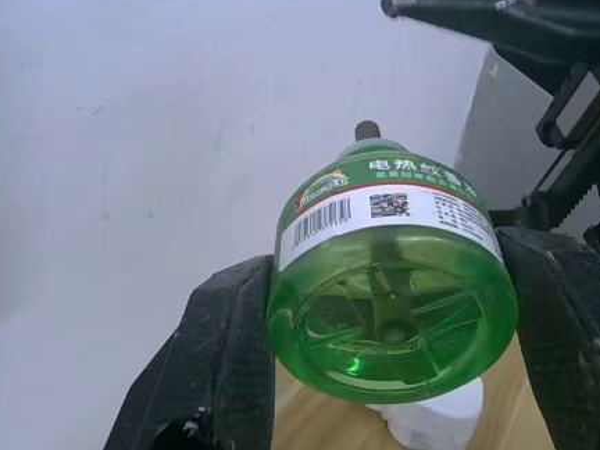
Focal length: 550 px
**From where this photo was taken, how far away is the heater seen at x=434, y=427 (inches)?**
Around 12.8 inches

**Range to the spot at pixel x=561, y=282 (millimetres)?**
Around 74 millimetres

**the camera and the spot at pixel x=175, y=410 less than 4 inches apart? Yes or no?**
Yes

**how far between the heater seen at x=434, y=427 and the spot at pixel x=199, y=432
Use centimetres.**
Around 29.5 centimetres

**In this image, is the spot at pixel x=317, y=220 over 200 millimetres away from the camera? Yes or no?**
No

